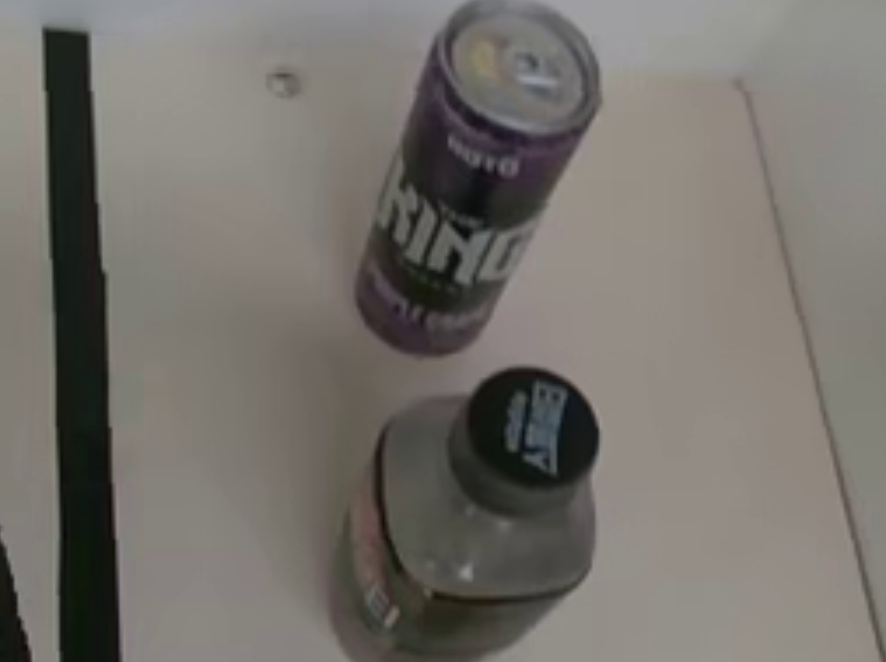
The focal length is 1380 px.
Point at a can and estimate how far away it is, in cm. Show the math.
Pixel: (509, 78)
Edge pixels: (400, 141), (541, 212)
Span in pixels = √((541 - 400)² + (212 - 141)²) = 158 px
True span ≈ 5.3 cm
Depth = focal length · true span / span in pixels = 1380 · 5.3 / 158 = 46.3 cm
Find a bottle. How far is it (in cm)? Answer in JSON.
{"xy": [471, 502], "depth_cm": 39.0}
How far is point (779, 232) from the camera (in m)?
0.650
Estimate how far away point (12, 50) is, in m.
0.558
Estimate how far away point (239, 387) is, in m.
0.533
